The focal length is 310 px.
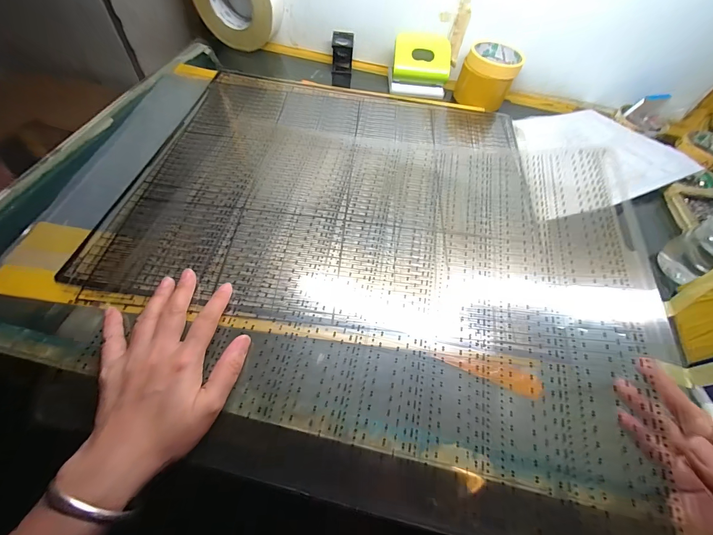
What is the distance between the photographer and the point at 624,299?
0.287 meters

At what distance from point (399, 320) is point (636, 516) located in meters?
0.216

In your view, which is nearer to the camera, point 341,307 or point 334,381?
point 334,381

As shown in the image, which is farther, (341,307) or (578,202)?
(578,202)

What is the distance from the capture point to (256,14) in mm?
538

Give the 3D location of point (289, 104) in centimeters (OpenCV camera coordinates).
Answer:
(-11.0, -26.6, 50.2)

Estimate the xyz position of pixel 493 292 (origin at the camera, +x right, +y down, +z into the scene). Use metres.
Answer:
(0.144, 0.026, 0.324)

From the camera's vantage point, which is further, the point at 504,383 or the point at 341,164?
the point at 341,164

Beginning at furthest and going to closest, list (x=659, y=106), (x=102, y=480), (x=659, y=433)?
1. (x=659, y=106)
2. (x=659, y=433)
3. (x=102, y=480)

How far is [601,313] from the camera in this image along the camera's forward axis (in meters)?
0.286

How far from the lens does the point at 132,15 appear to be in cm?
69.9

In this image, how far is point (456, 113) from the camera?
21.16 inches

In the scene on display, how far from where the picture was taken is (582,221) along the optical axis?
0.344 metres

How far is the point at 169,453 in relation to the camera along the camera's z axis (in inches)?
8.67

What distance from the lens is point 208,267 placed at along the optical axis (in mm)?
322

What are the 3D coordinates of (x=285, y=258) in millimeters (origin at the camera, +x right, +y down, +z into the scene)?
(-77, -10, 334)

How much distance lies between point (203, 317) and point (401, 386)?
18.4cm

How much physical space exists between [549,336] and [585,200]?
179 millimetres

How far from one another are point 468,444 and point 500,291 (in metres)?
0.151

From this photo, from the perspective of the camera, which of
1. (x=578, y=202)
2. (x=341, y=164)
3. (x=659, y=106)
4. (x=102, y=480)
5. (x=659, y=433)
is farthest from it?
(x=659, y=106)

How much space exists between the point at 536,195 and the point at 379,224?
0.195 metres

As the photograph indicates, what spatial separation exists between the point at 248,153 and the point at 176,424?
34.0cm

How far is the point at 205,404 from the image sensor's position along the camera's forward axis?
0.235 meters
